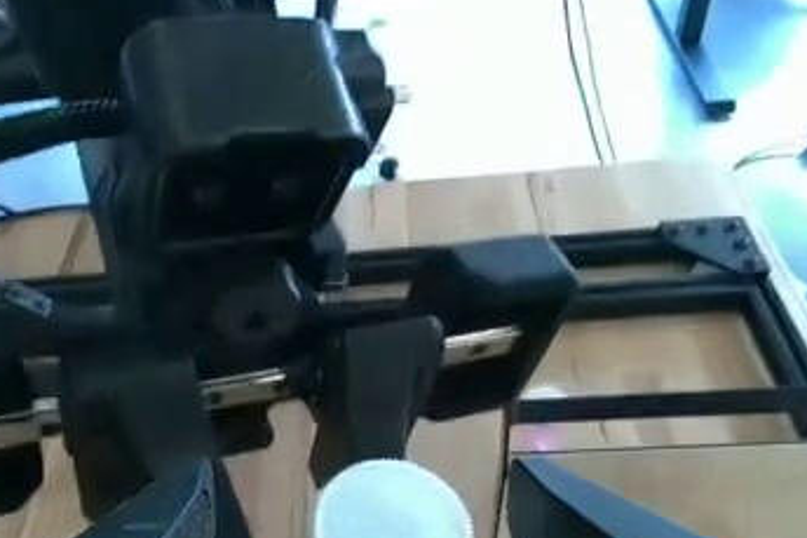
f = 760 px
how much further forward from the gripper tips to the white cap located at (392, 525)
(in cm) Leave out the unit. -> 2
In the robot's wrist image, does the tool tip move up or down to aim at the white cap located at (392, 525)? -> down
